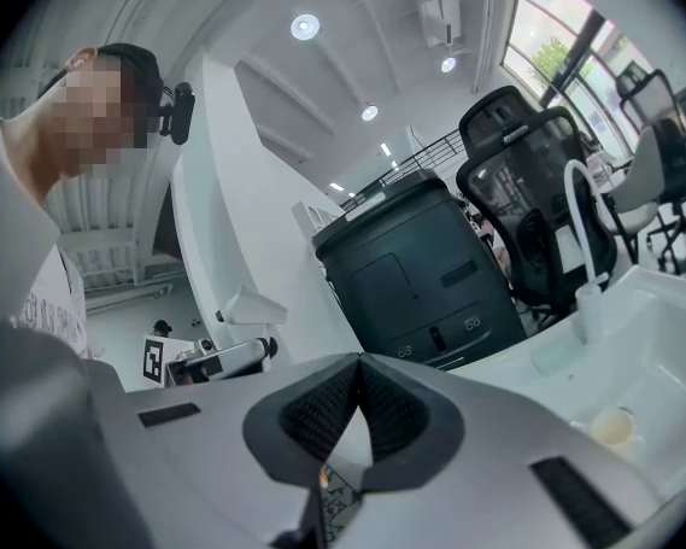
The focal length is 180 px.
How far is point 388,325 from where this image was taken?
564mm

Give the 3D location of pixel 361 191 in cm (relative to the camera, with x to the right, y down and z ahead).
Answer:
(60.9, -294.2, 605.7)

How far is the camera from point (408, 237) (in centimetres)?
51.2

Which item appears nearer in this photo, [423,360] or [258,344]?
[258,344]

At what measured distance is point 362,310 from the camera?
60.0cm

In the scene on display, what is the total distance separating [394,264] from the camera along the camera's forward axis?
1.750ft

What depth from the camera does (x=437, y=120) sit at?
3854 mm

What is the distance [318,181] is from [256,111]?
2.925 metres

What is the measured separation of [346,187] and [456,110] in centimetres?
420.9

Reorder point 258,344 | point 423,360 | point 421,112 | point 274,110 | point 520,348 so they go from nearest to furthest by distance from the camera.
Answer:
point 258,344 < point 520,348 < point 423,360 < point 274,110 < point 421,112

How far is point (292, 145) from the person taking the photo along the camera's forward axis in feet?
14.990

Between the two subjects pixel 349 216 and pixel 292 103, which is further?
pixel 292 103

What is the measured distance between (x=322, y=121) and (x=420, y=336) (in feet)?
18.840

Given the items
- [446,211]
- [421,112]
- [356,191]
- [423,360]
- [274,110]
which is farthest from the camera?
[356,191]

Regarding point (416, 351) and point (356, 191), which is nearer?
point (416, 351)

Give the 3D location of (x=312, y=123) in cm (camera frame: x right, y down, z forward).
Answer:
(-93.0, -422.9, 423.7)

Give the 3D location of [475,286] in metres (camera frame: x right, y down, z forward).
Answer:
(0.388, 0.039, 0.458)

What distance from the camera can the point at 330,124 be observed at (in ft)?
14.150

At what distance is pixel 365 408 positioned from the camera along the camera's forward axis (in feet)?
0.307

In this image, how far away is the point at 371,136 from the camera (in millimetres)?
4759

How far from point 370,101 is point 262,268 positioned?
579.7 cm

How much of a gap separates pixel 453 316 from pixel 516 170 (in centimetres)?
54.6

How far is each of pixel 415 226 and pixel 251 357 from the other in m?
0.506
